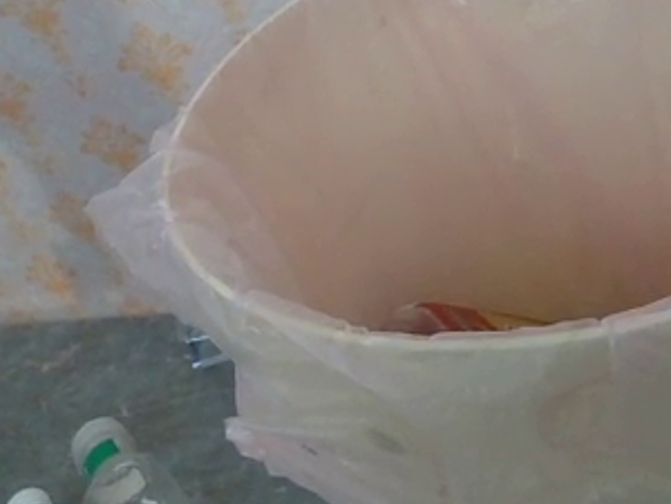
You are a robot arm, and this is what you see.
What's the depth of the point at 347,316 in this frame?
41.9 centimeters
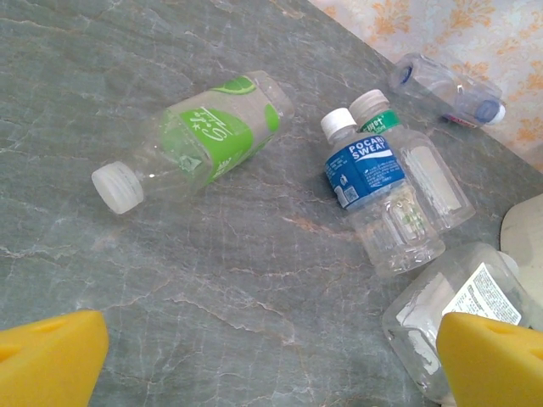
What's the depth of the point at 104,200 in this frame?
22.1 centimeters
